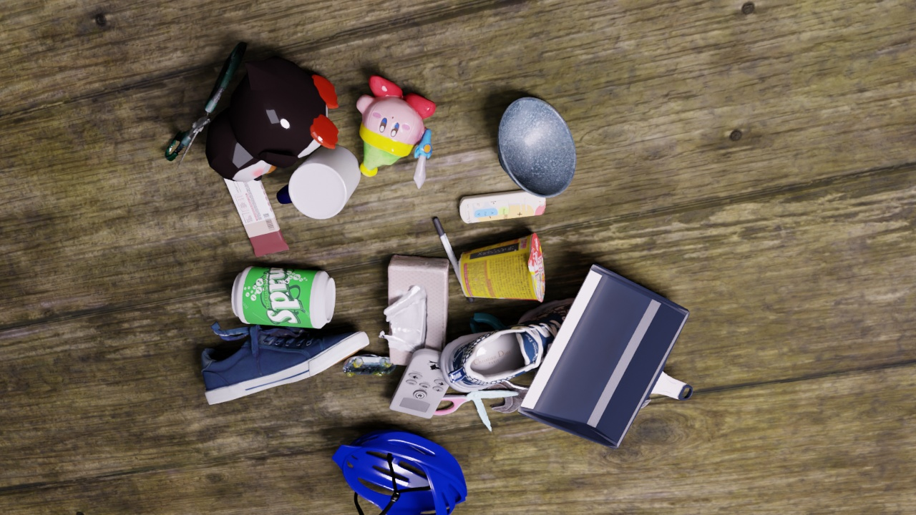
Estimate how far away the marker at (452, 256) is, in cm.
100.1
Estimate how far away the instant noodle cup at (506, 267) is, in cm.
96.4
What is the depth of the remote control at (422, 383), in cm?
105.2
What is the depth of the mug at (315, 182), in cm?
91.8
